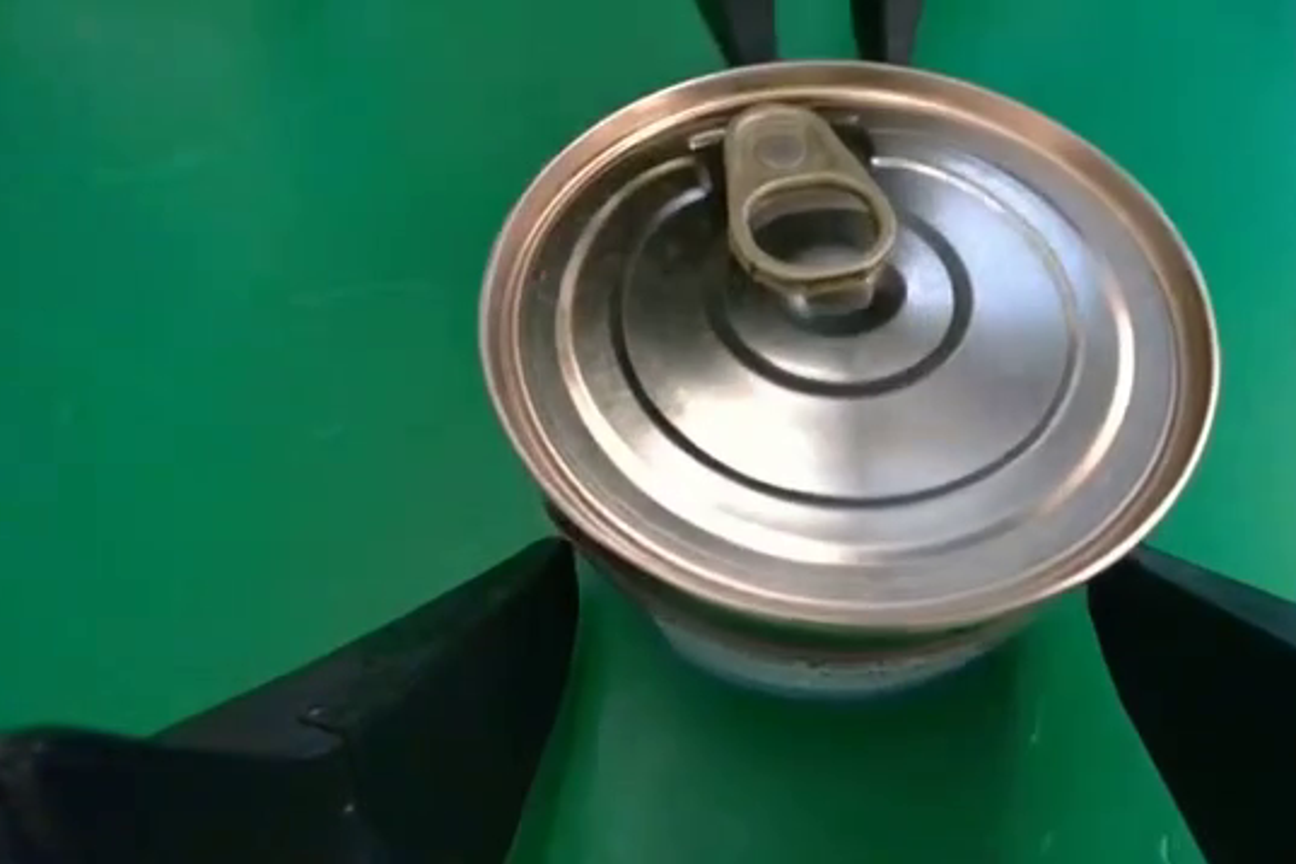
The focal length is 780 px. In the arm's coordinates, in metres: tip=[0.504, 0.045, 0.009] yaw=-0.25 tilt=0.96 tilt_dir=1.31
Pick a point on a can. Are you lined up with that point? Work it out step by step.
Can: at (853, 363)
Spot straight below the gripper: (835, 569)
Offset right in the picture: about 0.000 m
Offset up in the picture: about 0.013 m
Picture right, in the arm's axes = (cos(yaw), sin(yaw)) = (cos(-0.25), sin(-0.25)) = (0.969, -0.247)
Picture up, in the arm's axes = (-sin(yaw), cos(yaw)) = (0.247, 0.969)
Move = offset right * picture right + offset up * picture up = 0.000 * (0.969, -0.247) + 0.013 * (0.247, 0.969) = (0.003, 0.013) m
Target = tip + move = (0.504, 0.045) + (0.003, 0.013) = (0.507, 0.058) m
Length of the move = sqrt(0.003^2 + 0.013^2) = 0.013 m
Lined up (within 0.02 m)? 0.013 < 0.02, so yes
